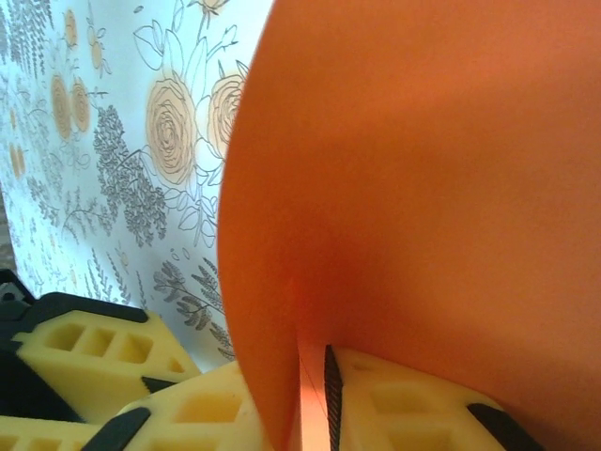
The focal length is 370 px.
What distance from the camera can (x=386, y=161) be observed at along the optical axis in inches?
2.61

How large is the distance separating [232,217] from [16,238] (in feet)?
1.806

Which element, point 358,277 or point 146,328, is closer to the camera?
point 358,277

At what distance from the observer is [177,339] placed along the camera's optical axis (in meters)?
0.165

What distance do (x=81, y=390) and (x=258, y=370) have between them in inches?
3.36

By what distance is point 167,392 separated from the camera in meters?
0.068

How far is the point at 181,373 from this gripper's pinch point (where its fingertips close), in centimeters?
5.0

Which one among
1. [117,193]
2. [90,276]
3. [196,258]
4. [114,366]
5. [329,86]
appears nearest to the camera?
[329,86]

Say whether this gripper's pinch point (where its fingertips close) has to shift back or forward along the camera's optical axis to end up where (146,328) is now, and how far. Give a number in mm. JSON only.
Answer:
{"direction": "forward", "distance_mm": 37}

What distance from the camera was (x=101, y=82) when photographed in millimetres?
177

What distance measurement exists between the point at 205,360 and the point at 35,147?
0.271 metres

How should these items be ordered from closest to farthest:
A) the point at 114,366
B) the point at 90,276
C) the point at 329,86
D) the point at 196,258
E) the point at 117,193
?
the point at 329,86, the point at 114,366, the point at 196,258, the point at 117,193, the point at 90,276

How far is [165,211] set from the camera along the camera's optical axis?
0.151 metres

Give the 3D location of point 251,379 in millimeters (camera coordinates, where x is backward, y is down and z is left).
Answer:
(-71, 30, 10)

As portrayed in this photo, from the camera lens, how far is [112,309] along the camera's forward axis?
0.134 m

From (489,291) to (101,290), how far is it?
0.798 feet

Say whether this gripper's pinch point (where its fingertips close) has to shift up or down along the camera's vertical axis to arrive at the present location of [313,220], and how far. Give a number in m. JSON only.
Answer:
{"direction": "up", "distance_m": 0.037}

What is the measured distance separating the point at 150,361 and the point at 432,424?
0.314ft

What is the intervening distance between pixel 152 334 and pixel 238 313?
74 millimetres

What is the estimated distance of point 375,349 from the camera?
0.259ft

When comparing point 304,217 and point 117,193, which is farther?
point 117,193

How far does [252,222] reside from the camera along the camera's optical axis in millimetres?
75

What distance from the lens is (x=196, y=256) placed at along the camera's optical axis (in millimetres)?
139

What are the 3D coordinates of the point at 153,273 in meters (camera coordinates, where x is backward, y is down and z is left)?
(-0.172, 0.023, 0.070)

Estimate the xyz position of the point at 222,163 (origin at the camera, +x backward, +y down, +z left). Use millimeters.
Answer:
(-117, -20, 26)

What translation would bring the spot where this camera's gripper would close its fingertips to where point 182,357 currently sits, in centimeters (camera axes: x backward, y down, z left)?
(-3.1, 0.9, 4.2)

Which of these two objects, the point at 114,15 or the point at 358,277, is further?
the point at 114,15
